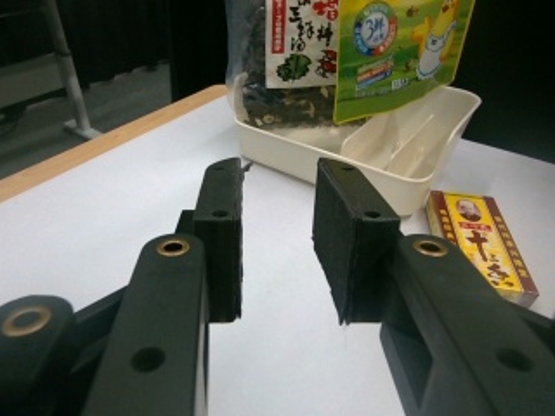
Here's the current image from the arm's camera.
[INFO] depth of pixel x=32, y=279: 11 in.
[INFO] relative depth pixel x=18, y=40 wrt pixel x=373, y=248: 64 in.
[INFO] pixel x=502, y=302 to pixel x=396, y=25 straight line: 13 in.
[INFO] estimated 3D distance, pixel x=373, y=248 to pixel x=349, y=30: 11 in.
[INFO] pixel x=396, y=25 to pixel x=502, y=302 depth separation: 11 in.
[INFO] pixel x=349, y=30 camera distance: 13 in.
[INFO] true distance pixel x=32, y=279 to pixel x=18, y=40: 77 in.
